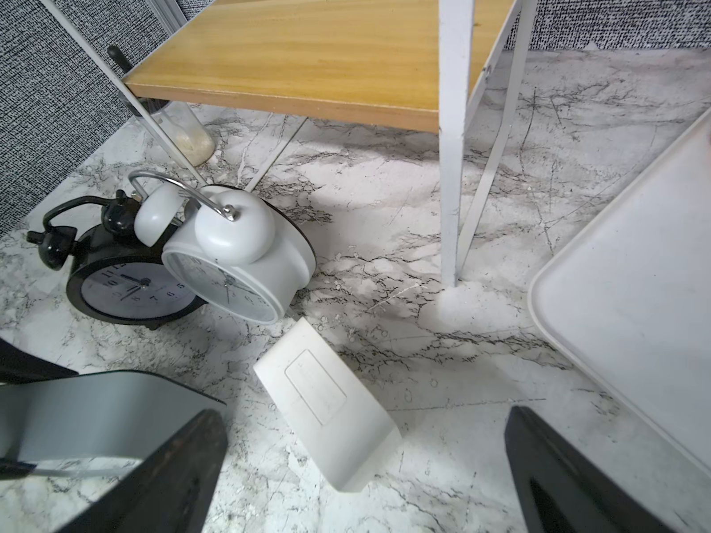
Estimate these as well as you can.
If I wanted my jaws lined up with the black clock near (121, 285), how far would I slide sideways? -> Roughly 227 mm to the left for the black clock near (121, 285).
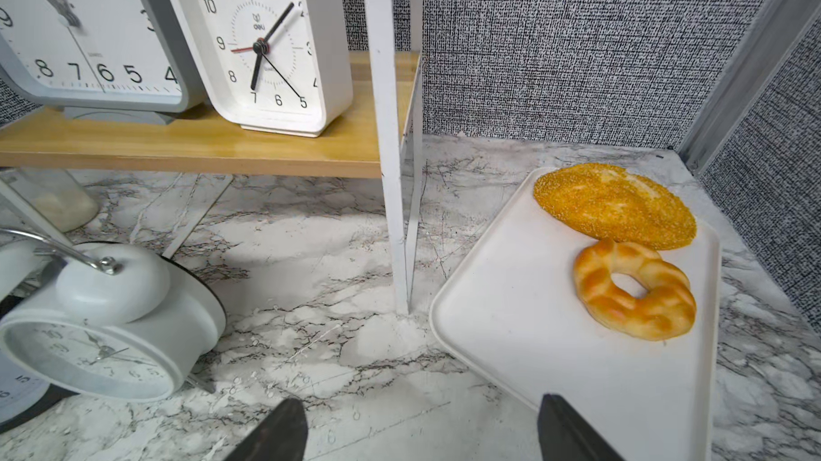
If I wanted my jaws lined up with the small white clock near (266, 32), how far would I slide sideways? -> Roughly 88 mm to the left for the small white clock near (266, 32).
